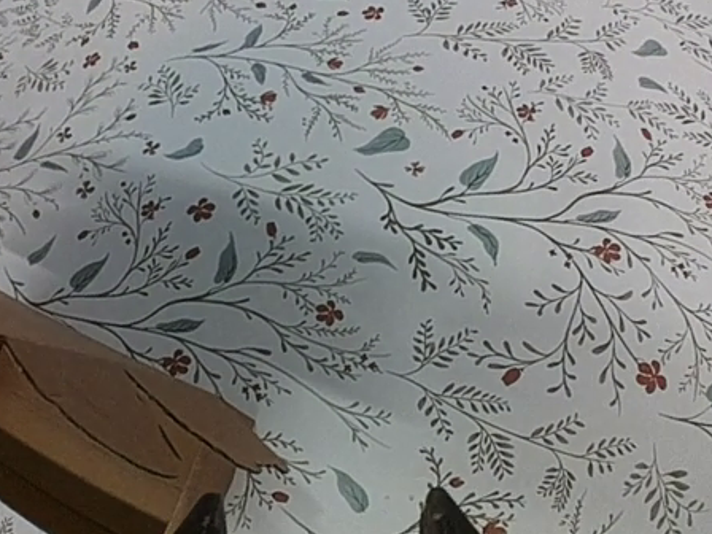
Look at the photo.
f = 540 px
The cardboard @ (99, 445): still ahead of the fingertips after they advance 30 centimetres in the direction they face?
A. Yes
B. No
B
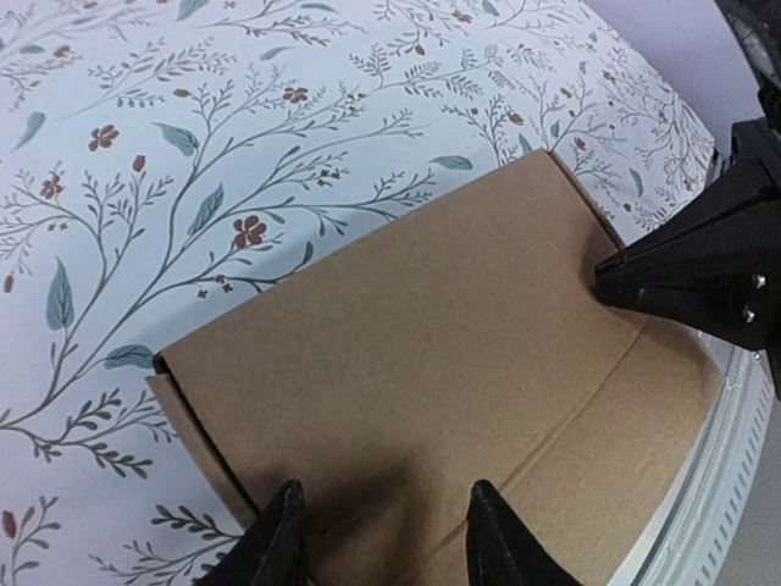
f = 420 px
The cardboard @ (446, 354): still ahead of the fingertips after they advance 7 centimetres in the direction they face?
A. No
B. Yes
A
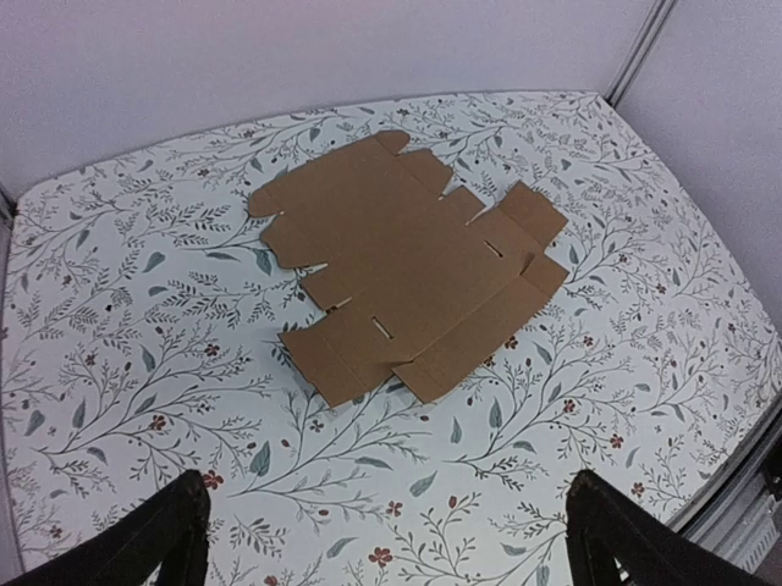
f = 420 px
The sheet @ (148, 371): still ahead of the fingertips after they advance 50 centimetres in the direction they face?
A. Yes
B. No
B
